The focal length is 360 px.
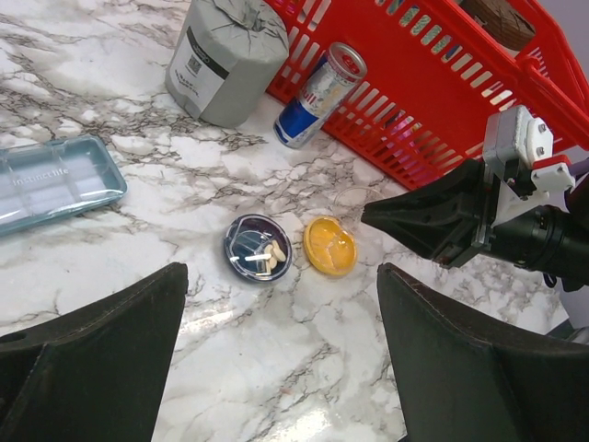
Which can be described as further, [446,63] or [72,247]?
[446,63]

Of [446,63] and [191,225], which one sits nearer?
[191,225]

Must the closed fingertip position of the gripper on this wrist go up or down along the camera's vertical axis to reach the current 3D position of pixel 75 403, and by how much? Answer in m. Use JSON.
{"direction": "down", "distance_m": 0.019}

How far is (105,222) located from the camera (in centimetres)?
32.0

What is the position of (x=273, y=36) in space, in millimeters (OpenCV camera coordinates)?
(-24, -197, 373)

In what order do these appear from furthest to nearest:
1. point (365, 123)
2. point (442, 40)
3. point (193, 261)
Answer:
point (365, 123)
point (442, 40)
point (193, 261)

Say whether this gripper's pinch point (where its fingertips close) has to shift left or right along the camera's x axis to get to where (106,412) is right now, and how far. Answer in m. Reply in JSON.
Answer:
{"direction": "left", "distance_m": 0.040}

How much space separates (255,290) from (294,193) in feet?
0.469

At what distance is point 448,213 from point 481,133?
0.224 m

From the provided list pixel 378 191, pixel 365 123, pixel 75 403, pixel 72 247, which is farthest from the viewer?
pixel 378 191

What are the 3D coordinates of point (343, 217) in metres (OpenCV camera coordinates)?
(0.062, -0.010, 0.483)

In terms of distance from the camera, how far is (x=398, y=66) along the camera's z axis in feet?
1.369

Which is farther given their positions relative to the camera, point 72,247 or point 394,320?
point 72,247

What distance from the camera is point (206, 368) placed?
312 millimetres

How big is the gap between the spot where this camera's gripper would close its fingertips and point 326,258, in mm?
282

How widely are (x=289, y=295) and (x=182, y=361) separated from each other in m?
0.128

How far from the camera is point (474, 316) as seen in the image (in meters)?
0.090

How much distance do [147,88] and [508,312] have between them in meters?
0.626

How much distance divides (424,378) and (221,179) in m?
0.346

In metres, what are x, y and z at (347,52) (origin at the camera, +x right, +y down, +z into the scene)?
(0.057, -0.197, 0.407)

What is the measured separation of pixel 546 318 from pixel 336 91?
569 millimetres

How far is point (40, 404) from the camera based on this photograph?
0.066 metres

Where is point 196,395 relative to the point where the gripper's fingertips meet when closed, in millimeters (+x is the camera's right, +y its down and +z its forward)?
(-78, 123, 150)

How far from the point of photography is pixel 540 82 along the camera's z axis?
370 millimetres

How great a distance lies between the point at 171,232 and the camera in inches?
13.72

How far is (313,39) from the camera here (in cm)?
42.0

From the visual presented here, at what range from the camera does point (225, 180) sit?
0.408m
